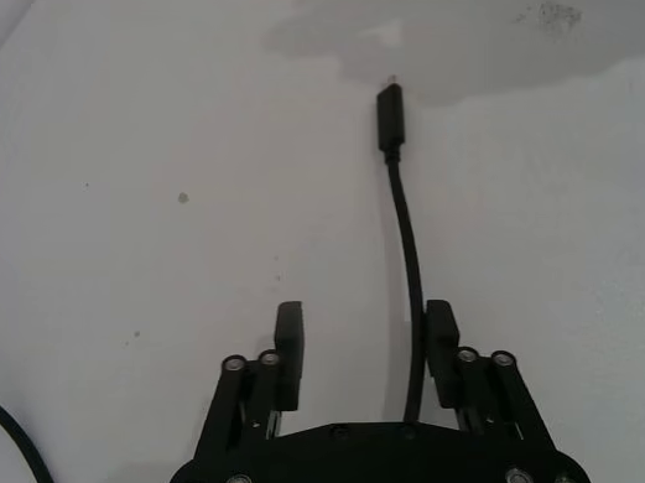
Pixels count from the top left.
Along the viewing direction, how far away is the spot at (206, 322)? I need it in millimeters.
About 176 millimeters.
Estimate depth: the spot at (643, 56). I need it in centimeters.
Around 20.4 centimeters.
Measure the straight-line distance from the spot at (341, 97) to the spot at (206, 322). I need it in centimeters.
11.0 centimeters or so.
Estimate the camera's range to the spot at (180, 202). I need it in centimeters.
Its depth is about 19.9 centimeters.
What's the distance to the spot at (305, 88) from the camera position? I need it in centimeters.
21.7 centimeters, roughly.
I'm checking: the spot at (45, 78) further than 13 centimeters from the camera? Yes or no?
yes
